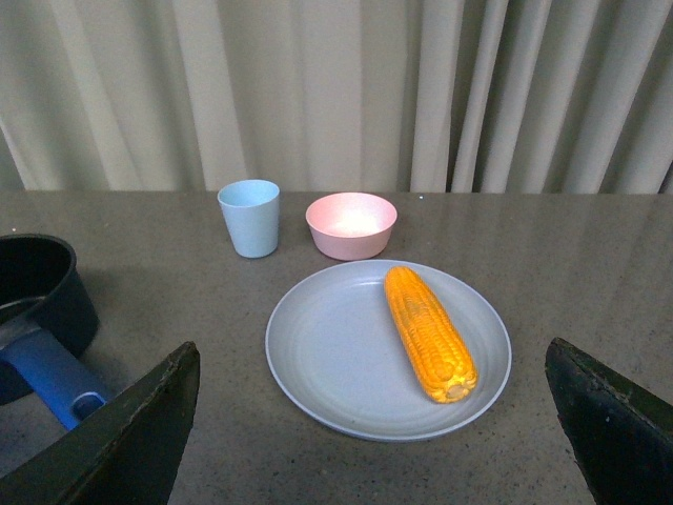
Comparing how far pixel (197, 214) and pixel (433, 301) are from the camera, the nearer is pixel (433, 301).
Comparing how far pixel (460, 107) and pixel (29, 346) are from the camera, the nearer is pixel (29, 346).
Looking through the camera, pixel (184, 205) is about 68.0 cm away.
From the lens, pixel (192, 124) is about 68.6 cm away.
The z-distance from the camera to pixel (82, 65) is 61.8 cm.
